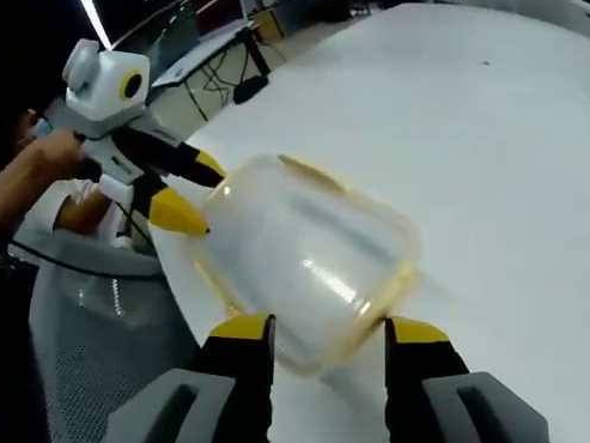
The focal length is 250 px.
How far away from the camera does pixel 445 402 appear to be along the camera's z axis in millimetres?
42

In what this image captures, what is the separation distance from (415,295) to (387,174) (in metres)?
0.129

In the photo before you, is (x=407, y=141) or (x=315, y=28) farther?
(x=315, y=28)

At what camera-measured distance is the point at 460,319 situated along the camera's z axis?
5.70 inches

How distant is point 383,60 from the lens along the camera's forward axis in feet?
1.307

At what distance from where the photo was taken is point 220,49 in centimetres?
49.4

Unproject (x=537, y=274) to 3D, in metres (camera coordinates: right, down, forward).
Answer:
(0.186, 0.047, 0.126)

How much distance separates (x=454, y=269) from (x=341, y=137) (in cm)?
21.4

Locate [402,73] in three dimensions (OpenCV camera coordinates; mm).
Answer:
(176, -249, 345)

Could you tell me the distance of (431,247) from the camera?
0.185 m

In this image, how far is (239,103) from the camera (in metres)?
0.527

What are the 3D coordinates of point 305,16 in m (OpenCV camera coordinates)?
(0.078, -3.966, 3.738)

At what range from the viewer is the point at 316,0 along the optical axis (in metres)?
3.427

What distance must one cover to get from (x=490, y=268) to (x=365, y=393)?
0.133m

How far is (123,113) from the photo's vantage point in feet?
0.559

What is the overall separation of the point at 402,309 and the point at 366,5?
16.476ft

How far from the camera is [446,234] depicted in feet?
0.603

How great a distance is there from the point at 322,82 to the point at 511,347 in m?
0.488

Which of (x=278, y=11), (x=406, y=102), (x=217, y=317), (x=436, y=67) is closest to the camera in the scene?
(x=217, y=317)

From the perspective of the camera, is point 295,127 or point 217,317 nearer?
point 217,317

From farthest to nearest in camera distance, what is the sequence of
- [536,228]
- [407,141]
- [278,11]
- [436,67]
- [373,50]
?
[278,11] > [373,50] > [436,67] > [407,141] > [536,228]

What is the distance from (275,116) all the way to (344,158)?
0.193m

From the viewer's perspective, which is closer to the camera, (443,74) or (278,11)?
(443,74)
